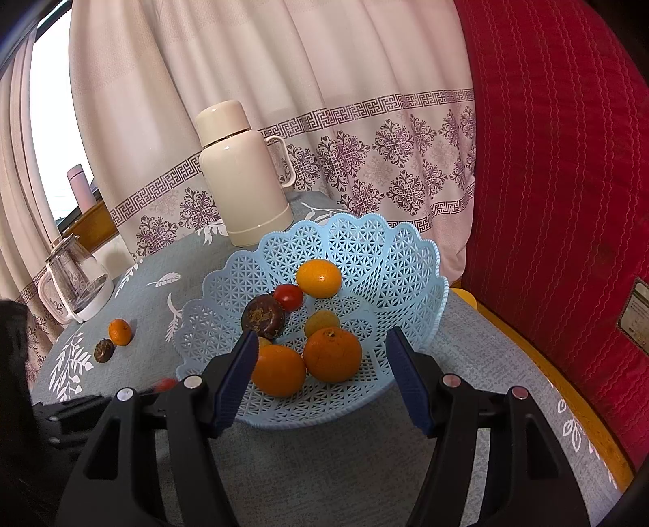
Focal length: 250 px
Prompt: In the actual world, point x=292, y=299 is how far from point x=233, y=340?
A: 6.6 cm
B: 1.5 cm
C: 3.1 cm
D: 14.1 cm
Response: A

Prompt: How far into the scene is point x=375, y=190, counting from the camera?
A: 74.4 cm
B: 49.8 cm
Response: A

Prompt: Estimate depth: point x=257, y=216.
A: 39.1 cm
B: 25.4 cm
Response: A

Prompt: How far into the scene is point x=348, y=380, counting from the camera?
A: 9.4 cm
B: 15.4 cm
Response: B

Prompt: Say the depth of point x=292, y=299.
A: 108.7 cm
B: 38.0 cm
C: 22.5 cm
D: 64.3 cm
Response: C

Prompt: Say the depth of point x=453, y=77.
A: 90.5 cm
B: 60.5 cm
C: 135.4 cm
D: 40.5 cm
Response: B

